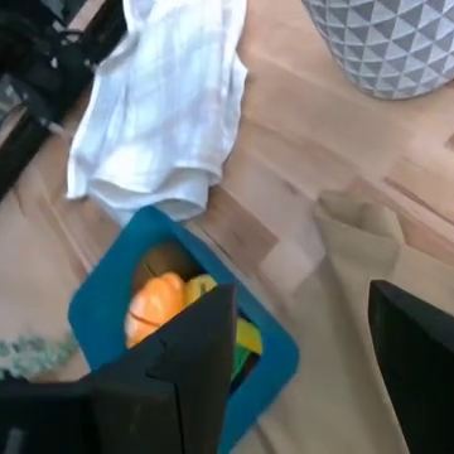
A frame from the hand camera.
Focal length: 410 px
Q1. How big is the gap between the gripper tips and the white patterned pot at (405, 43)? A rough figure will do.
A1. 23 cm

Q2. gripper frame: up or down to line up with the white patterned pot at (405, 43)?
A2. up

